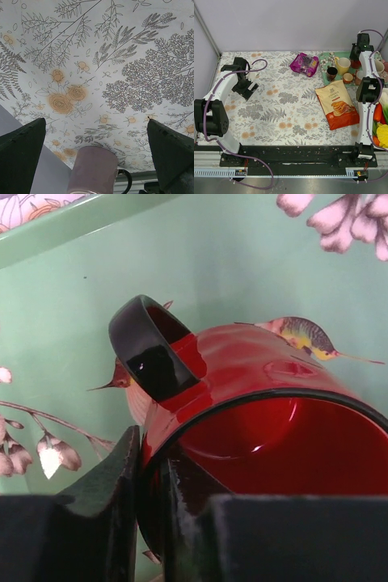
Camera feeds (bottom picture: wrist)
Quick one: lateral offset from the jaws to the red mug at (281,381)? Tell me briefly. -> 0.039m right.
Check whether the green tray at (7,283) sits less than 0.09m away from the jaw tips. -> No
